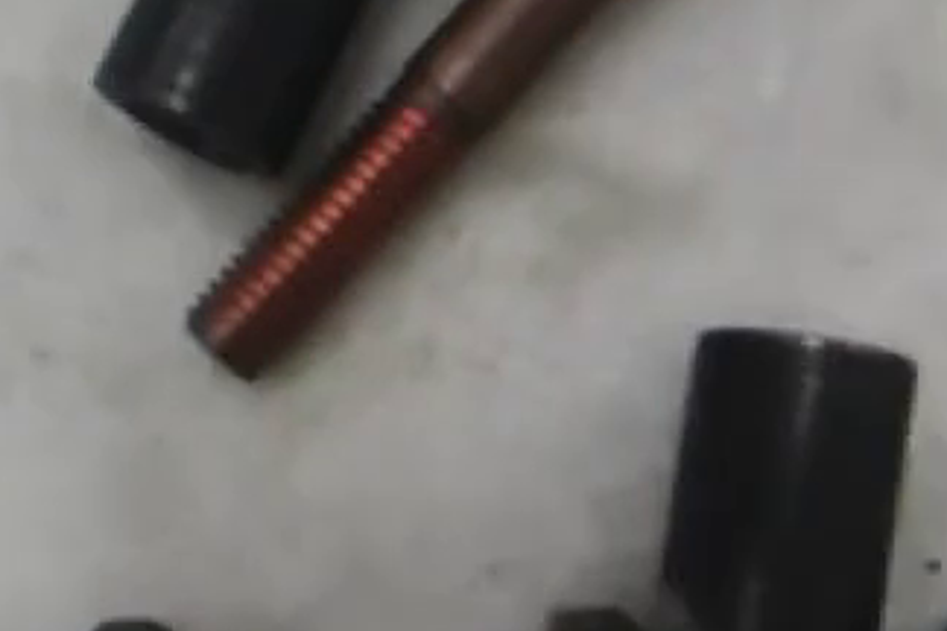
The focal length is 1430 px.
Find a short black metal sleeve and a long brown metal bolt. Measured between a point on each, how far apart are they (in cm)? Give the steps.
Short black metal sleeve: pixel (787, 538), depth ≈ 11.6 cm
Long brown metal bolt: pixel (518, 24), depth ≈ 12.1 cm
Offset across the image ≈ 4.8 cm
Depth offset = 12.1 − 11.6 = 0.5 cm
Distance = √(offset across the image² + depth offset²) = √(4.8² + 0.5²) = 4.8 cm
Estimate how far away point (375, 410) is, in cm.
13.0
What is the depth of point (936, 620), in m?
0.132
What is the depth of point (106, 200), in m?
0.130
